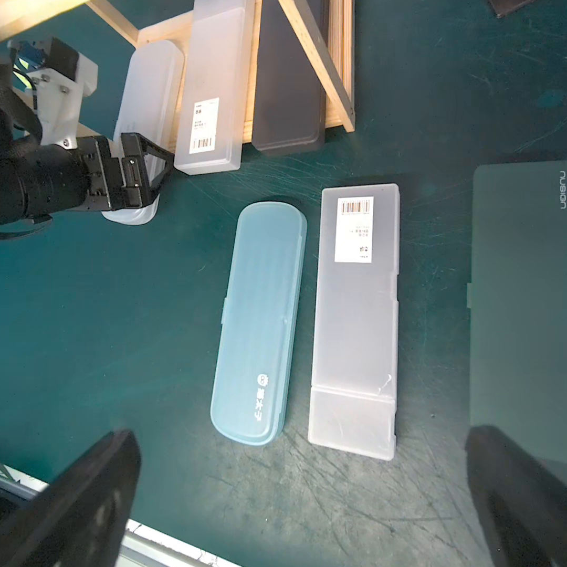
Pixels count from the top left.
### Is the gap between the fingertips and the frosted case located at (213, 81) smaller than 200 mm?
no

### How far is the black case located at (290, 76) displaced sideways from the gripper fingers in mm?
left: 7 mm

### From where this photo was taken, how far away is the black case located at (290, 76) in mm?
about 353 mm

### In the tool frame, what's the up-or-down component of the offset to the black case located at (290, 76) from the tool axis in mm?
up: 78 mm

